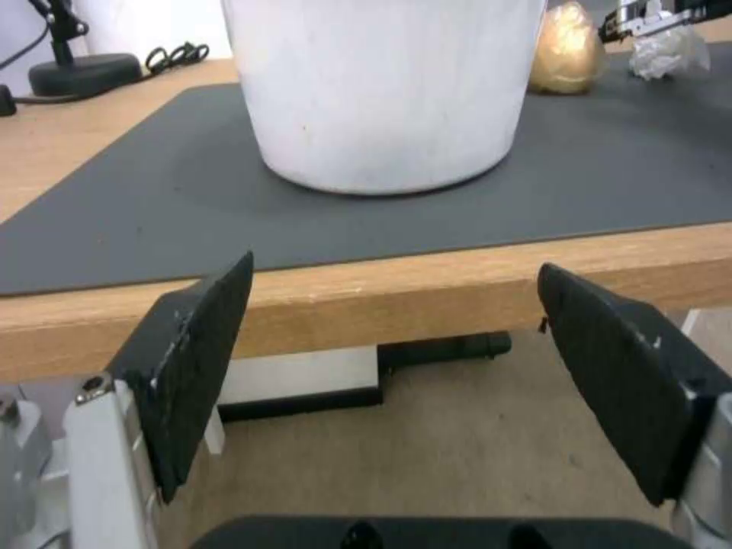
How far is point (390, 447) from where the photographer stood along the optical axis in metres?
1.026

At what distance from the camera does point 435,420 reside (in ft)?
3.543

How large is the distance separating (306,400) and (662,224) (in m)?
1.029

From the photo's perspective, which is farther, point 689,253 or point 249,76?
point 249,76

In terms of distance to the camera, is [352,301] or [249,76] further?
[249,76]

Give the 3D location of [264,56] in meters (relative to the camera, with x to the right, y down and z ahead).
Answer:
(-0.056, -0.092, 0.204)

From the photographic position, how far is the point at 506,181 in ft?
0.806

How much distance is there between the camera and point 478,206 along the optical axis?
8.74 inches

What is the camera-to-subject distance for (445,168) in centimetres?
23.3

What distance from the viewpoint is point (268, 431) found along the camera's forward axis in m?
1.090

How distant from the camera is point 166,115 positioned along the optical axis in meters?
0.410

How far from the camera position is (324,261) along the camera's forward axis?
0.611ft

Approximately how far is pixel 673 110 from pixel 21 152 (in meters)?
0.604

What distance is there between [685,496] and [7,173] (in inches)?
17.13

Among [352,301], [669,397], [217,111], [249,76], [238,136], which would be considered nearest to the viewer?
[669,397]

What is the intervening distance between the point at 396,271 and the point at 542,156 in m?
0.161

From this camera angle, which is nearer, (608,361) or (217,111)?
(608,361)

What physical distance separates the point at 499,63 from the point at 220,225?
17.9cm

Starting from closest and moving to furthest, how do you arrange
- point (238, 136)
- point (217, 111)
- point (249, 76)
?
point (249, 76) → point (238, 136) → point (217, 111)

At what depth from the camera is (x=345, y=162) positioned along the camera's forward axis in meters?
0.221

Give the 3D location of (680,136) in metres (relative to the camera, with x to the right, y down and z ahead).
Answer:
(0.249, -0.083, 0.289)

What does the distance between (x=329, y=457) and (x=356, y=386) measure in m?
0.178

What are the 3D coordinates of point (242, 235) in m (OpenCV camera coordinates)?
(-0.069, -0.018, 0.210)
